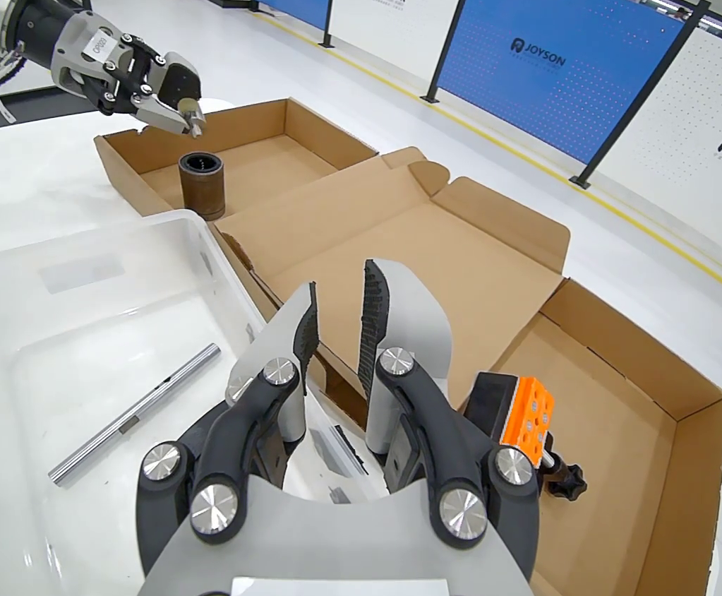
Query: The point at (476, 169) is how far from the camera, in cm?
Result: 211cm.
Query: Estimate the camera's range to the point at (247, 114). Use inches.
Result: 21in.
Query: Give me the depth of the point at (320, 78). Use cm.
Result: 255cm.
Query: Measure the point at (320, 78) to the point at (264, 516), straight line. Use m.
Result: 3.05m.
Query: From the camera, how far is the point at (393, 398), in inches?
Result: 4in.
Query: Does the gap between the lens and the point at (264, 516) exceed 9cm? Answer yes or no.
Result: No.
